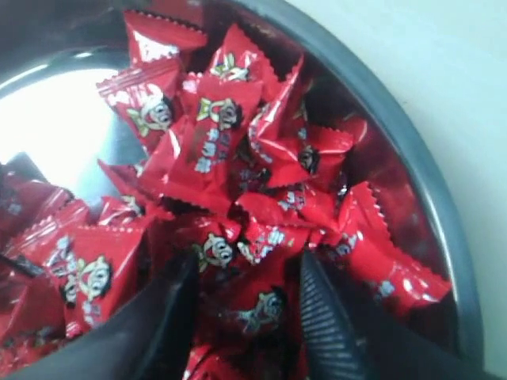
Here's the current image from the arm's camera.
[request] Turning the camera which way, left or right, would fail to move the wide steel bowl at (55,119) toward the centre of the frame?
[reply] Right.
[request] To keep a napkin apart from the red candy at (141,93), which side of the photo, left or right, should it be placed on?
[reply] Right.
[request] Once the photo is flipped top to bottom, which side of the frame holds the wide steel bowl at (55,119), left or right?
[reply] Left.
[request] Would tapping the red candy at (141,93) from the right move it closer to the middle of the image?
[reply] No.
